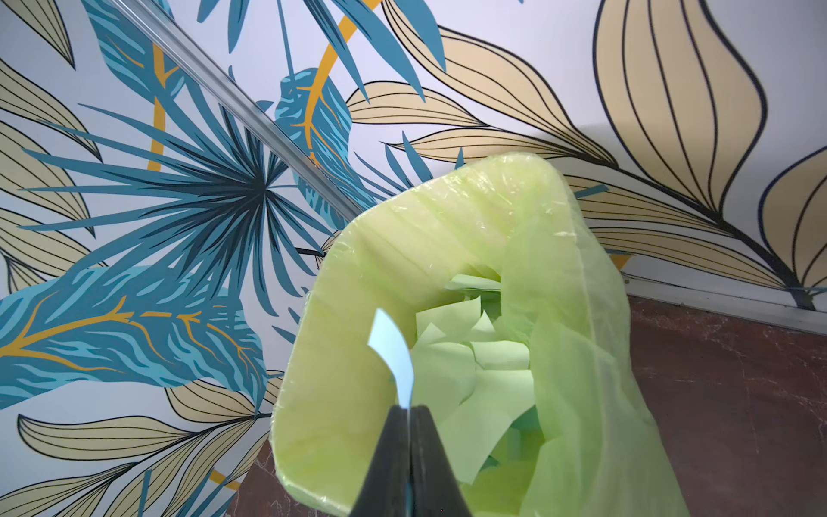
Please say if the green-lined bin at [336, 357] is on the left or right of the tool. Reply in plain English.
Answer:
Left.
distance from camera to the green-lined bin at [336, 357]? Measure in millimeters. Reply in plain English.
Answer:
It's roughly 251 millimetres from the lens.
